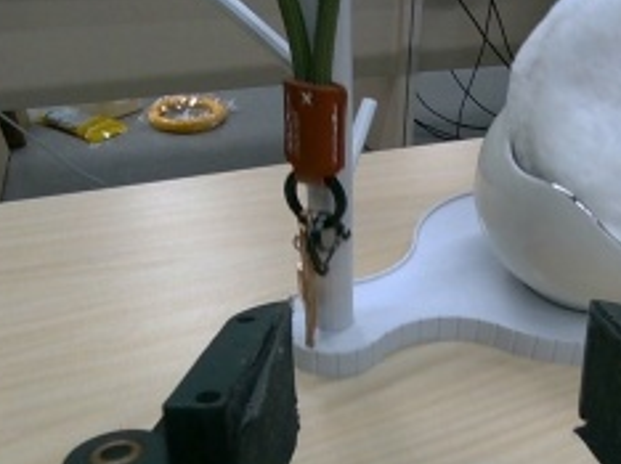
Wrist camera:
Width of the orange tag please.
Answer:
roughly 0.8 inches
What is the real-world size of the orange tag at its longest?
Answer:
close to 1.3 inches
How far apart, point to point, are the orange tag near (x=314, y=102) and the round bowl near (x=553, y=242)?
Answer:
Looks like 4.9 inches.
